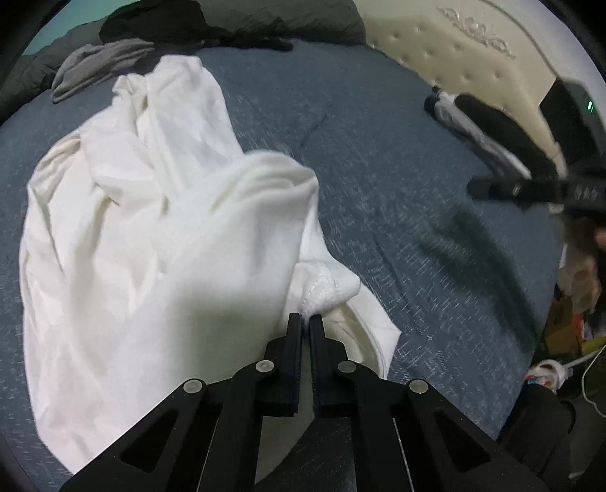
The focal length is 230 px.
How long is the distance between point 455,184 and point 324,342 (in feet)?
1.108

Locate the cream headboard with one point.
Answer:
(473, 50)

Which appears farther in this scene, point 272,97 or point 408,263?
point 272,97

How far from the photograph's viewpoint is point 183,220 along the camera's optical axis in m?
0.125

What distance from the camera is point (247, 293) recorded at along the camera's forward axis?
11.3 cm

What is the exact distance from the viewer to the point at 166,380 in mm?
91

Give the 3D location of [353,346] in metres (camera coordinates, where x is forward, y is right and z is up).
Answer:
(0.131, 0.030, -0.053)

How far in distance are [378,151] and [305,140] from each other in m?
0.098

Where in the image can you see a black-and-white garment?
(489, 139)

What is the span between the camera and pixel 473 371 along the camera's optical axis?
15.1 centimetres

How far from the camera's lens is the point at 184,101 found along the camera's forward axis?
0.196 m

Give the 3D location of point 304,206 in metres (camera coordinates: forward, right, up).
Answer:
(0.145, 0.000, 0.032)

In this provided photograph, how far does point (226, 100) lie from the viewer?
245mm

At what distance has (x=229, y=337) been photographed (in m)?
0.107

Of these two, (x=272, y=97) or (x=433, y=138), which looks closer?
(x=272, y=97)

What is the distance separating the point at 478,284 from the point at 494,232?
0.450 feet

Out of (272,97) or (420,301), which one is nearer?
(420,301)

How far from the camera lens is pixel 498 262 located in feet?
0.762

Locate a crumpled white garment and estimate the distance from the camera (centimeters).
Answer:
[171, 246], 12.1 centimeters

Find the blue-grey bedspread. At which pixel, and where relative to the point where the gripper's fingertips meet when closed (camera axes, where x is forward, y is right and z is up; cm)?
(378, 171), offset (11.6, 8.6, 13.4)

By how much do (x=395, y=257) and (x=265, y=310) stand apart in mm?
130
